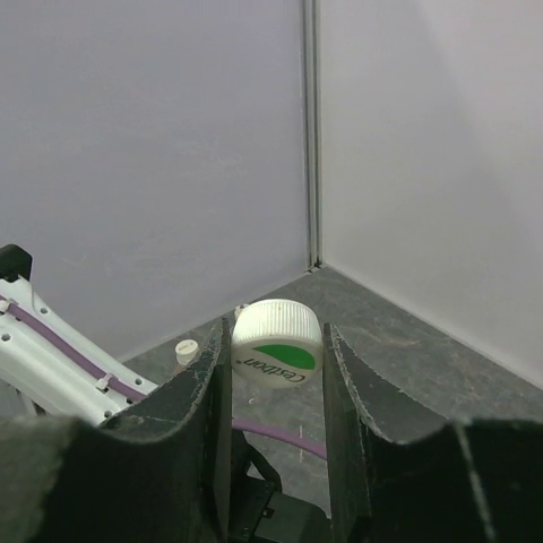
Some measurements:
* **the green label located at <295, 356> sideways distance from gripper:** right by 0.4 centimeters
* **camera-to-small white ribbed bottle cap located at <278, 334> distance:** 12.7 centimeters
